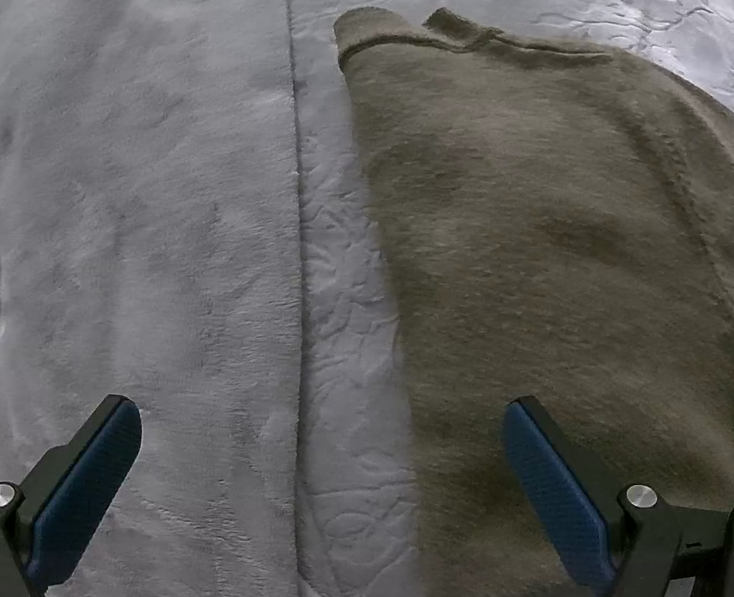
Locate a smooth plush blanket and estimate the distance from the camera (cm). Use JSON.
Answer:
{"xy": [58, 180], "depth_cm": 19.4}

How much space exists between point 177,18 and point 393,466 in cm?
26.5

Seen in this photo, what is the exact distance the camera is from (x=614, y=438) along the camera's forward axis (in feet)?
0.542

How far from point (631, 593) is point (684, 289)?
17.8 centimetres

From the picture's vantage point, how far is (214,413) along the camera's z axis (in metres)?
0.186

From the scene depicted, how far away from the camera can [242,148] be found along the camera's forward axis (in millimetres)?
209

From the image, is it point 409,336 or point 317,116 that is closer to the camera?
point 409,336

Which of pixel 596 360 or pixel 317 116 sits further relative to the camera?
pixel 317 116

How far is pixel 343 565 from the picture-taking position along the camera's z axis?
0.192 meters

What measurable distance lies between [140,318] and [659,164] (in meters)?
0.260

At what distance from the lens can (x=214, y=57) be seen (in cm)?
21.1

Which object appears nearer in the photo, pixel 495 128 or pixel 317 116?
pixel 495 128

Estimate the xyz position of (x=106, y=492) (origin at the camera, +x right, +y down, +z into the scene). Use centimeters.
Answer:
(-5.7, 4.5, 8.3)

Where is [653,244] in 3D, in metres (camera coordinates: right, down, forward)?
(0.134, -0.022, 0.181)

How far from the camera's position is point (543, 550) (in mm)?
159

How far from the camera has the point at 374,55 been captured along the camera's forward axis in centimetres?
19.3

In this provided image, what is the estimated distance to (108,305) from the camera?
190mm

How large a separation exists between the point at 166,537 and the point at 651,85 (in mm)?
331
